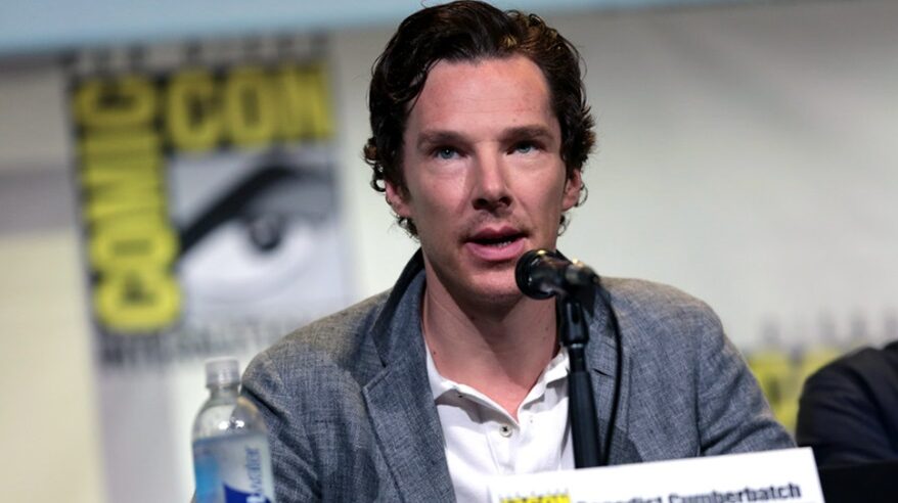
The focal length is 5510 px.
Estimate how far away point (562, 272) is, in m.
3.83
